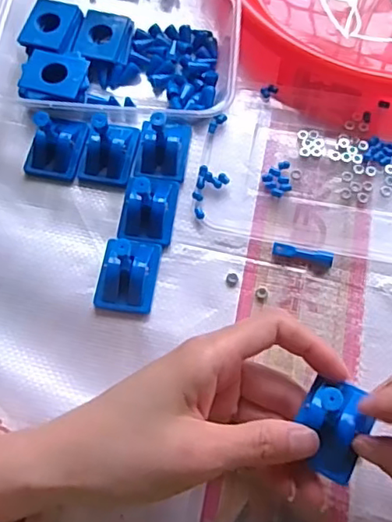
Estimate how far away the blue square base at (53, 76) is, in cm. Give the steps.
Endpoints: (18, 80), (88, 80)
True size ≈ 4.8 cm
Size in pixels = 88 - 18 = 70 px
Focal length ≈ 570 px
Depth = focal length · true size / size in pixels = 570 · 4.8 / 70 = 39.1 cm
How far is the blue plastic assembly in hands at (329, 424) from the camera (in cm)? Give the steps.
Endpoints: (353, 384), (314, 473)
True size ≈ 4.7 cm
Size in pixels = √((353 - 314)² + (473 - 384)²) = 97 px
Depth = focal length · true size / size in pixels = 570 · 4.7 / 97 = 27.6 cm
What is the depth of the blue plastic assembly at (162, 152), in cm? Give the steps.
Endpoints: (163, 113), (151, 176)
True size ≈ 4.3 cm
Size in pixels = √((163 - 151)² + (176 - 113)²) = 64 px
Depth = focal length · true size / size in pixels = 570 · 4.3 / 64 = 38.3 cm
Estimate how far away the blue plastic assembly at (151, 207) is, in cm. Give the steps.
Endpoints: (155, 177), (143, 241)
True size ≈ 4.0 cm
Size in pixels = √((155 - 143)² + (241 - 177)²) = 65 px
Depth = focal length · true size / size in pixels = 570 · 4.0 / 65 = 35.1 cm
